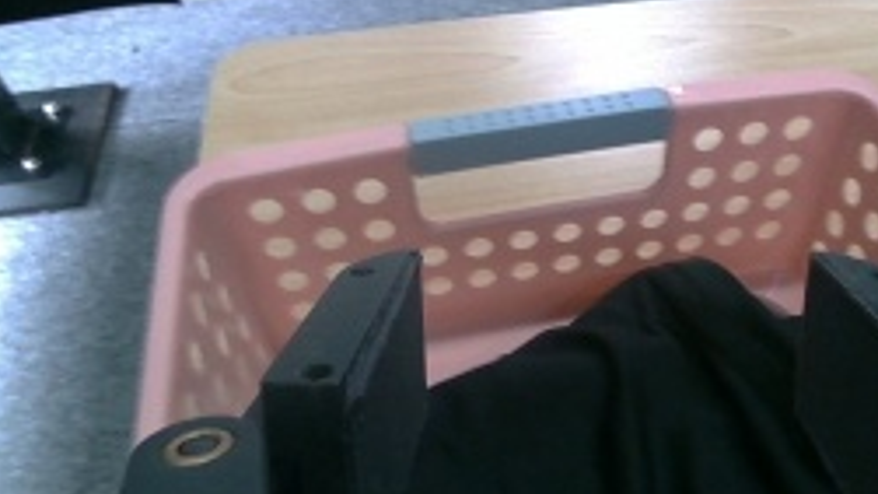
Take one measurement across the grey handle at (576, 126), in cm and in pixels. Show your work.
Physical size ≈ 7.9 cm
Endpoints: (409, 150), (669, 113)
Apparent size = √((669 − 409)² + (150 − 113)²) = 263 px
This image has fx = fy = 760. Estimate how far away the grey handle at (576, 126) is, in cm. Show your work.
Depth = focal length × physical size ÷ apparent size = 760 × 7.9 ÷ 263 = 22.8 cm
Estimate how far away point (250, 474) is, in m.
0.068
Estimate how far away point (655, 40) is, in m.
0.391
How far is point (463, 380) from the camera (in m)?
0.230
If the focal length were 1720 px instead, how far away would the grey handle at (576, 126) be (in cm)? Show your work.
Depth = focal length × physical size ÷ apparent size = 1720 × 7.9 ÷ 263 = 51.7 cm
